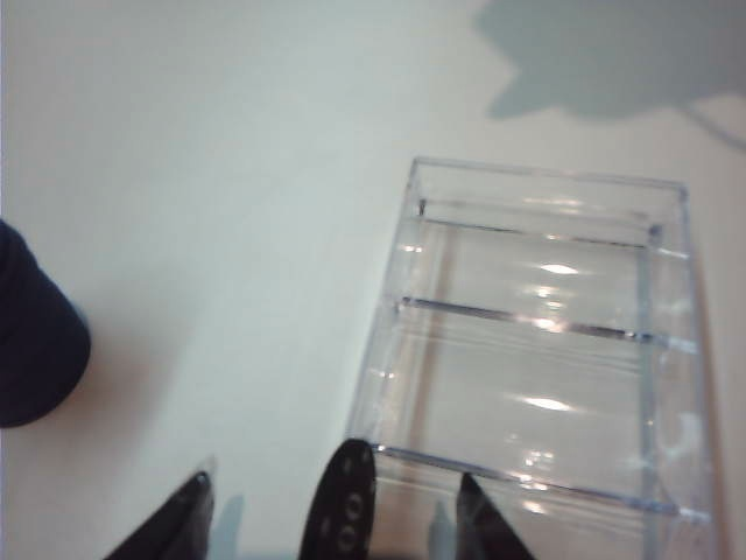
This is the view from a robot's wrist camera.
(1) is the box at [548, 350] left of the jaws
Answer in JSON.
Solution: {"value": false}
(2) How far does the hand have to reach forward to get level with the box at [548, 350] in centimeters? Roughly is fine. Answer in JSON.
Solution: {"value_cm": 6}
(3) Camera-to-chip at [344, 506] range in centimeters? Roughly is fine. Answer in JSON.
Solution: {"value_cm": 10}
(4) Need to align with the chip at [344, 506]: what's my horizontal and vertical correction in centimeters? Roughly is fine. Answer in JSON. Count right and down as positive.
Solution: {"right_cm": 0, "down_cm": 1}
